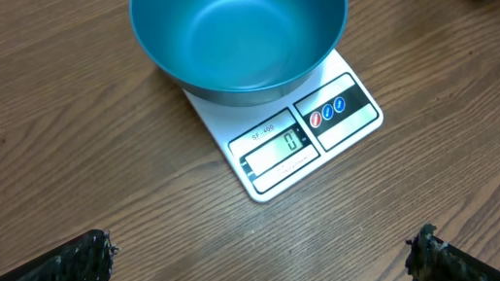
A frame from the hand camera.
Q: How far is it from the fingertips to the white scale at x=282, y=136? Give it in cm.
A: 20.2
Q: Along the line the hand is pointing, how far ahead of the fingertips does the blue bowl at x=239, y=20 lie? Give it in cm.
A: 25.6
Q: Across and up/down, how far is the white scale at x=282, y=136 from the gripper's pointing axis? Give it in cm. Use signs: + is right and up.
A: [1.6, -5.6]
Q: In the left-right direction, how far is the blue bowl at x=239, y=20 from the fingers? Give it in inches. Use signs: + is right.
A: -1.0
